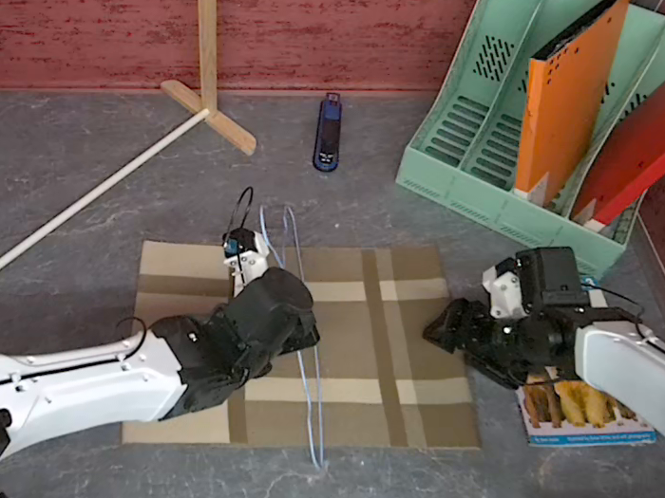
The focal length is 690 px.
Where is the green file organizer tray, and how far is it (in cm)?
(465, 138), 116.6 cm
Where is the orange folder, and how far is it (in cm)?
(564, 87), 86.2 cm
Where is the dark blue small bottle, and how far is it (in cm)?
(330, 130), 117.2 cm
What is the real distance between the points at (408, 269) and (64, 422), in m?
0.624
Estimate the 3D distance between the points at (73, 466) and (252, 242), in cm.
35.6
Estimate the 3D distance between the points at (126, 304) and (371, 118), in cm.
53.6
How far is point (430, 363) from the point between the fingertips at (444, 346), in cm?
3.6
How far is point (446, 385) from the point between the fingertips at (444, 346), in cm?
5.1
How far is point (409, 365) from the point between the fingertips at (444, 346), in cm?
5.3
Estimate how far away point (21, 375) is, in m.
0.489
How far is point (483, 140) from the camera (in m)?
1.160
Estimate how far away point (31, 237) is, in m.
1.016
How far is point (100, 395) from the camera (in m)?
0.525
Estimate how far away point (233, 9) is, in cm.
112.7
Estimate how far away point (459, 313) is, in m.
0.842
